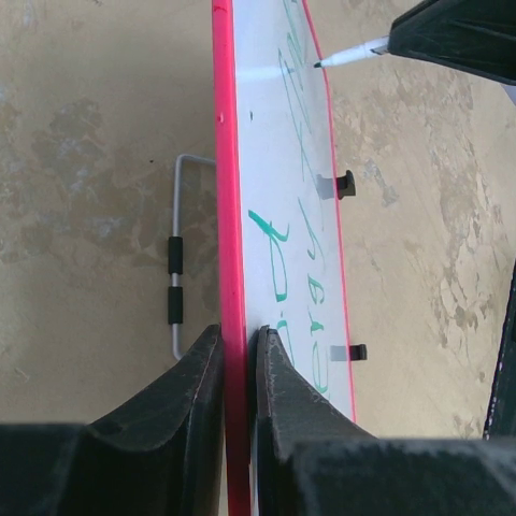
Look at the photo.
Scanning the camera image from right to left, does the white marker near (372, 48) show up earlier than the gripper? -> Yes.
Drag the white marker near (372, 48) horizontally toward the nearest side edge of the frame. Which of its sides is at the back, left or right? -> Left.
